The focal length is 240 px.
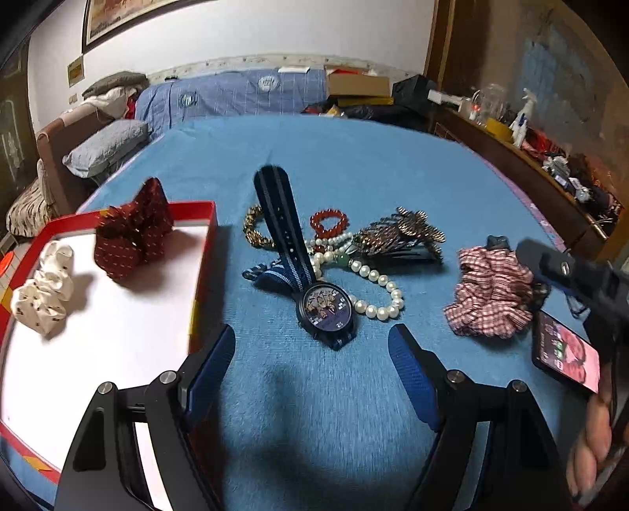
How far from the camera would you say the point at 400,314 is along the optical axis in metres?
0.18

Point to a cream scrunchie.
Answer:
(43, 291)

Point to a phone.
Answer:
(566, 360)

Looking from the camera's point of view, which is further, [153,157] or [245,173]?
[153,157]

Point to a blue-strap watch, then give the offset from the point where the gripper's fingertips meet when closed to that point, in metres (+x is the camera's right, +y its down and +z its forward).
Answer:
(315,303), offset (0.002, -0.008, 0.032)

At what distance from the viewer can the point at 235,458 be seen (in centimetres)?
10.1

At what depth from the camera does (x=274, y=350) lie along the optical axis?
154 millimetres

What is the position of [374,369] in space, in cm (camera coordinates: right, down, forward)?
(4.2, 7.2, 15.0)

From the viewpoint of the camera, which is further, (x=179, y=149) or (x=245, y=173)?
(x=179, y=149)

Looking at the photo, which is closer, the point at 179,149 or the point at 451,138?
the point at 179,149

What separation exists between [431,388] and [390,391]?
0.09 m

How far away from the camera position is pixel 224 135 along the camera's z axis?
1.413 feet

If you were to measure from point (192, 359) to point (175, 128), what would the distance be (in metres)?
0.61

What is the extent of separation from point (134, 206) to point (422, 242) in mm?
245

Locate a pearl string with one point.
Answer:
(377,291)

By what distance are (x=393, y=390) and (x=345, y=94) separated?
1.35 m

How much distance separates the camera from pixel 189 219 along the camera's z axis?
0.22 m

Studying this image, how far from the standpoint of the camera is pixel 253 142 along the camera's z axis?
15.78 inches

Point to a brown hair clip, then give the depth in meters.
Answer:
[401, 236], 0.192 meters

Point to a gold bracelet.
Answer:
(256, 232)

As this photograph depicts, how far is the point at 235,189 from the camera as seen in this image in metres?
0.28

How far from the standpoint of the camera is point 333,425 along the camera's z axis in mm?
122

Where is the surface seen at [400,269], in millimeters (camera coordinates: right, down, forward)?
(83, 6, 216)
